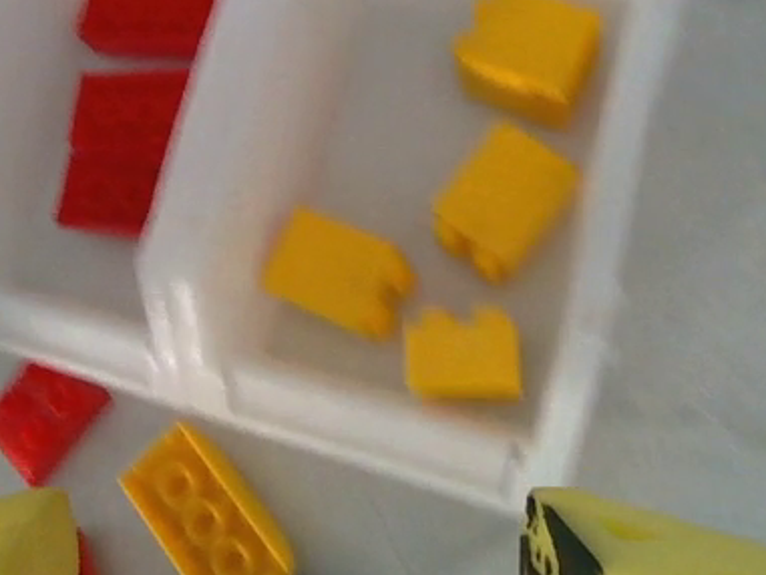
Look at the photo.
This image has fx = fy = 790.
Which is horizontally closer to the right edge of the image, the red brick @ <43, 421> or the yellow brick @ <208, 523>?
the yellow brick
If you crop this photo from the top edge downward, is the red brick @ <43, 421> the last of the two to be cut away, compared with the yellow brick @ <208, 523>?
no
If you guide a person facing the camera toward the yellow brick @ <208, 523> by clock directions, with 12 straight ahead, is it closer to 9 o'clock or 3 o'clock?
3 o'clock
Trimming the image upward from its lower edge, which of the red brick @ <43, 421> or the yellow brick @ <208, 523> is the last to be trimmed off?
the red brick
